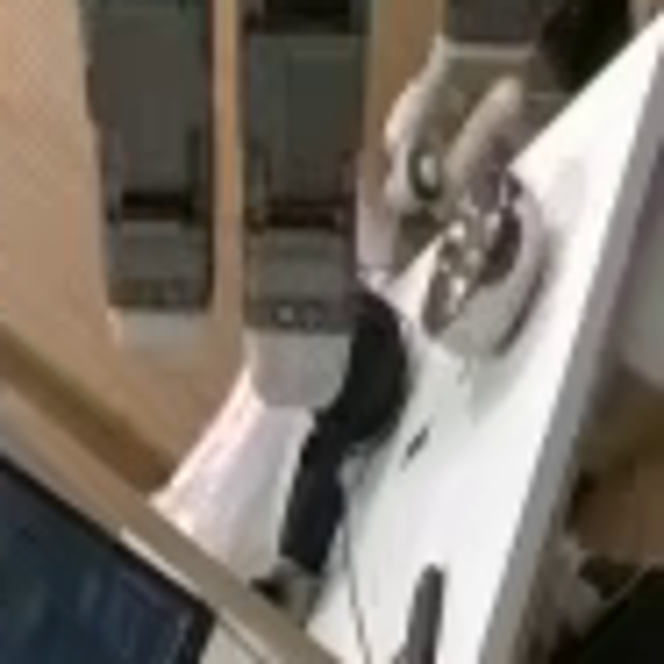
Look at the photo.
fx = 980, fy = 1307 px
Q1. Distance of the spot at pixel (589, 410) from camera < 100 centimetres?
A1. yes

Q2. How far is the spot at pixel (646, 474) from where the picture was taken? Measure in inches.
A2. It's 75.7 inches away.

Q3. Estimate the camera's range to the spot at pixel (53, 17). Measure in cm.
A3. Looks like 261.8 centimetres.

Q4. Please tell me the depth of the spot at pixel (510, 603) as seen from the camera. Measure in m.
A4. 0.574 metres or so.

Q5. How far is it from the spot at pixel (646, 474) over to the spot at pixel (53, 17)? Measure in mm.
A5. Looks like 1748 millimetres.

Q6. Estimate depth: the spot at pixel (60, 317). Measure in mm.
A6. Roughly 2472 millimetres from the viewpoint.

